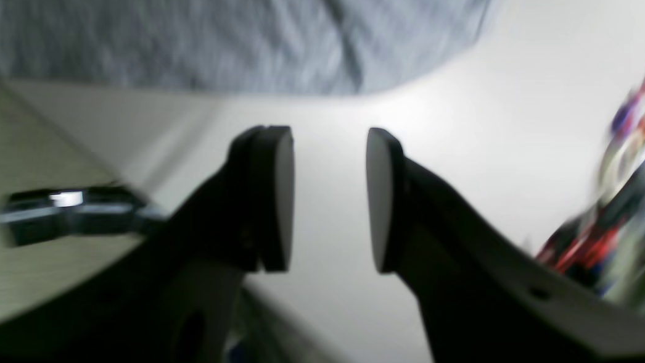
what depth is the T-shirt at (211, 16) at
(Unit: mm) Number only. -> 198
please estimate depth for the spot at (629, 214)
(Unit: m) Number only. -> 0.712
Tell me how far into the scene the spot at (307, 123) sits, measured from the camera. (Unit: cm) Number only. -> 25.6
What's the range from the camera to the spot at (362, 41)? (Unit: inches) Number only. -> 10.1
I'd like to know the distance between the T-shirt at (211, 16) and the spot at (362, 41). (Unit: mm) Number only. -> 113
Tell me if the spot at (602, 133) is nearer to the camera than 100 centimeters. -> Yes.
